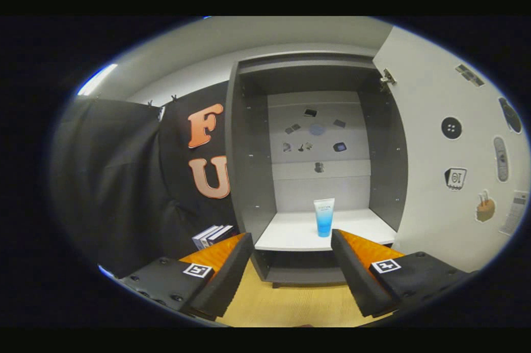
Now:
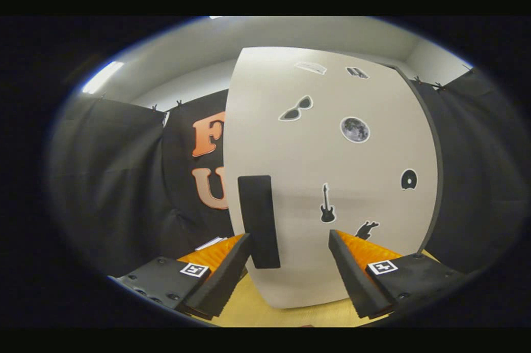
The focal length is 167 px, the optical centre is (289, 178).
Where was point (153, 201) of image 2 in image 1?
[152, 194]
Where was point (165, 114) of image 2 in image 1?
[160, 109]
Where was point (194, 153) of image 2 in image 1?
[190, 145]
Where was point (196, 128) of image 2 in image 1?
[192, 121]
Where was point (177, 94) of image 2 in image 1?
[171, 89]
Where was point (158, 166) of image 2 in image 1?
[156, 159]
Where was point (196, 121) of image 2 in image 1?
[191, 114]
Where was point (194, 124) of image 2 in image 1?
[189, 117]
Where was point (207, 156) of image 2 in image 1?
[203, 147]
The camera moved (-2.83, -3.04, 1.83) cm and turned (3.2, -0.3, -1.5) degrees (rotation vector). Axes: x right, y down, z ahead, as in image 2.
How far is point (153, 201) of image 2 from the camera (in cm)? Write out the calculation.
Match in image 1: (152, 194)
Lens distortion: too large to triangulate
Estimated depth: about 87.5 cm
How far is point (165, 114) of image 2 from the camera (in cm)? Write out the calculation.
Match in image 1: (160, 109)
Lens distortion: too large to triangulate
Estimated depth: about 102.8 cm
